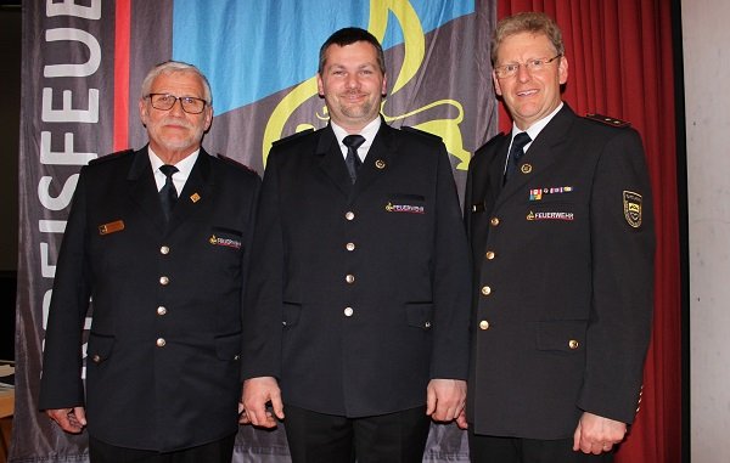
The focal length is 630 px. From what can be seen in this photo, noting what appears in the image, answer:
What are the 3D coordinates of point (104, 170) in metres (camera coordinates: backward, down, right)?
(-2.30, -0.22, -0.95)

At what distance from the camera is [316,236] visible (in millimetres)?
2055

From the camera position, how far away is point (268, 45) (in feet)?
9.51

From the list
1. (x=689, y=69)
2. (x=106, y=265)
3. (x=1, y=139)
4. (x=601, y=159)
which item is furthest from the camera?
(x=1, y=139)

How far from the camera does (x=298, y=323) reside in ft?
6.67

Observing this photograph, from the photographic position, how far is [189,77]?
2.32 m

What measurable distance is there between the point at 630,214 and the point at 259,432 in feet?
6.50

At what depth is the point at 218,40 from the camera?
2.91 meters

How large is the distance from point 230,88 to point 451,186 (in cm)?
131

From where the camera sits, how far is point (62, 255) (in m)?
2.20

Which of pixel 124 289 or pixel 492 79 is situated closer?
pixel 124 289

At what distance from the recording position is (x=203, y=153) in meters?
2.35

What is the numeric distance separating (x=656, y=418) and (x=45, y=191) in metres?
2.92

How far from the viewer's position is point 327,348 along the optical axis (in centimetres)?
200

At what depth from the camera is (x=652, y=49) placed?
2740 millimetres

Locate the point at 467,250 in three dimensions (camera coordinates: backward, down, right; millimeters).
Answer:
(-2043, 63, 334)

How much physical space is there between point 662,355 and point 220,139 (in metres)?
2.20

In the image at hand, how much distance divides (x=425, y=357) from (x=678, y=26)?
1.86 meters

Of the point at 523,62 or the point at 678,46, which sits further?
the point at 678,46

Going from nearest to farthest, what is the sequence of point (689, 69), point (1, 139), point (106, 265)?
1. point (106, 265)
2. point (689, 69)
3. point (1, 139)

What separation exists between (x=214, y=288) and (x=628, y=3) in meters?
2.13

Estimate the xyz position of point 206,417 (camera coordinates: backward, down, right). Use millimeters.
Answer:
(-2104, 623, -531)
